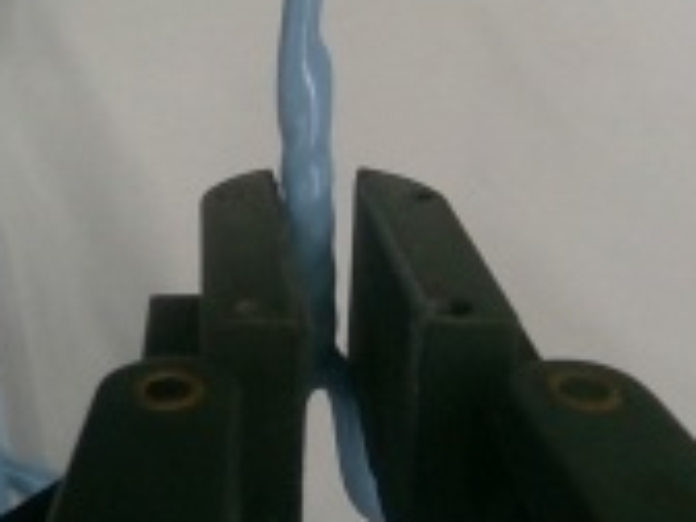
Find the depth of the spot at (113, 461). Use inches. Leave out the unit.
2.4

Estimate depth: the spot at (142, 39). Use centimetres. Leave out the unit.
16.9

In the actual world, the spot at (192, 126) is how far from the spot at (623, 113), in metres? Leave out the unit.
0.089

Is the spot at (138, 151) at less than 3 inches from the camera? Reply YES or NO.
NO.

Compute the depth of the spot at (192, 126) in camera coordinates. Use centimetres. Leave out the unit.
16.8

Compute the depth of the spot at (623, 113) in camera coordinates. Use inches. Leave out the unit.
7.6

